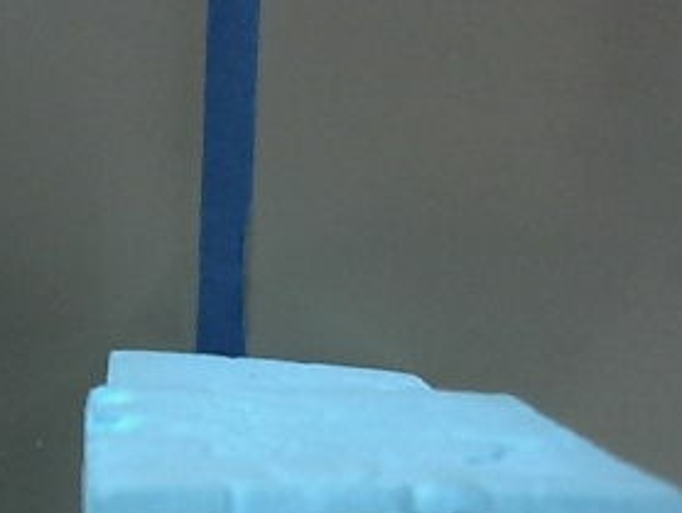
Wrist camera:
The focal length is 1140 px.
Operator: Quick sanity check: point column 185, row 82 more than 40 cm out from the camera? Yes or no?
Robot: No
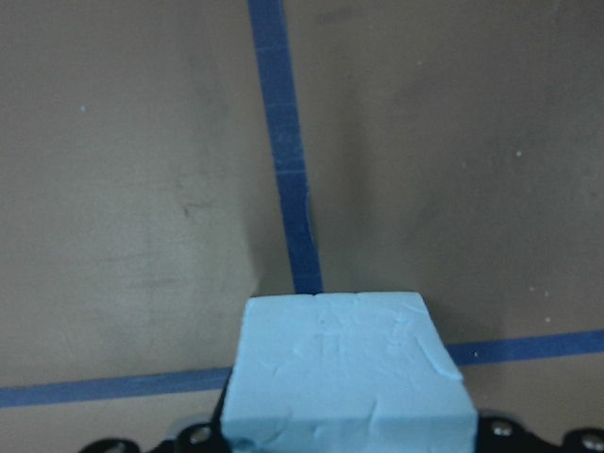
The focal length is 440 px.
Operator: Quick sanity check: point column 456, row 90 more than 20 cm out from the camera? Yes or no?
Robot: No
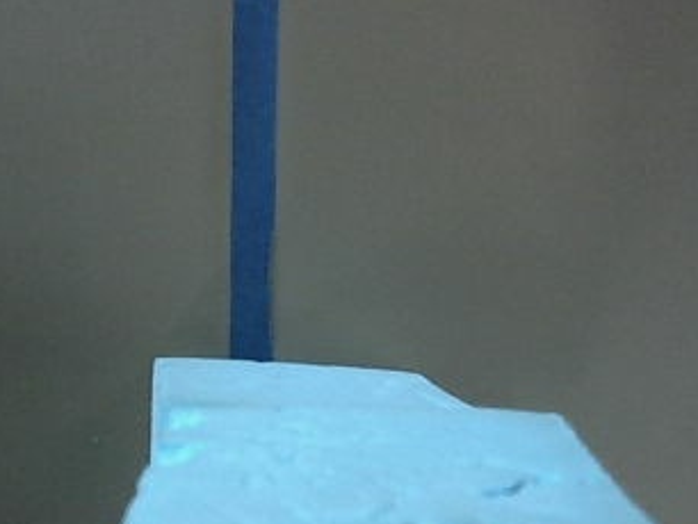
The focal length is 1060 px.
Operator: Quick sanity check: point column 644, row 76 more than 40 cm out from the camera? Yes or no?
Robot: No
